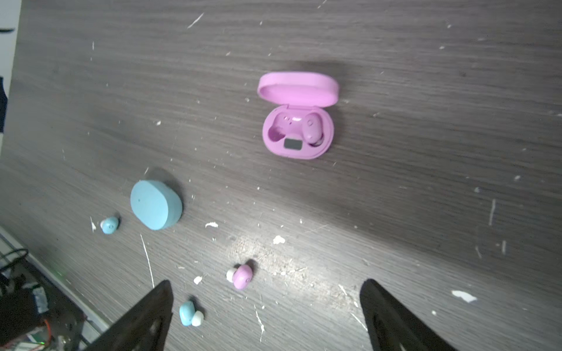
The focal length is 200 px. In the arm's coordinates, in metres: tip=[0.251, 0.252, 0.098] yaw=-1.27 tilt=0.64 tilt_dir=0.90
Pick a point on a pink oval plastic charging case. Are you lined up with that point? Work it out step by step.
Pink oval plastic charging case: at (297, 132)
Going straight down, the gripper lands at: (309, 243)
Offset right in the picture ≈ -0.005 m
Offset up in the picture ≈ 0.088 m
Picture right, in the arm's axes = (cos(yaw), sin(yaw)) = (cos(-1.27), sin(-1.27)) = (0.296, -0.955)
Picture up, in the arm's axes = (-sin(yaw), cos(yaw)) = (0.955, 0.296)
Move = offset right × picture right + offset up × picture up = -0.005 × (0.296, -0.955) + 0.088 × (0.955, 0.296) = (0.083, 0.031) m
New position = tip + move = (0.251, 0.252) + (0.083, 0.031) = (0.334, 0.283) m
Length of the move = √(0.083² + 0.031²) = 0.089 m
Lined up (within 0.02 m)? 0.089 ≥ 0.02, so no
